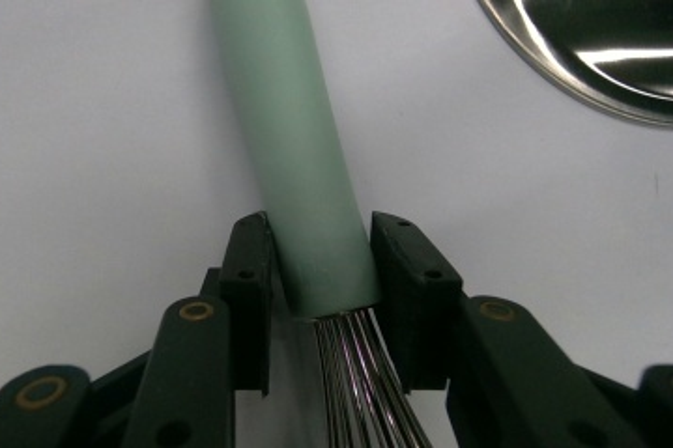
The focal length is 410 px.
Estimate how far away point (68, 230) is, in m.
0.107
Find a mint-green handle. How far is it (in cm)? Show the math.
Position in the image: (266, 36)
Edge pixels: (255, 162), (338, 140)
Apparent size = sqrt((338 - 255)^2 + (162 - 140)^2) = 86 px
Physical size ≈ 1.8 cm
Distance from the camera = focal length * physical size / apparent size = 410 * 1.8 / 86 = 8.6 cm
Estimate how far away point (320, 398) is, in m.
0.111
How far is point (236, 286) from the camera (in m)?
0.072
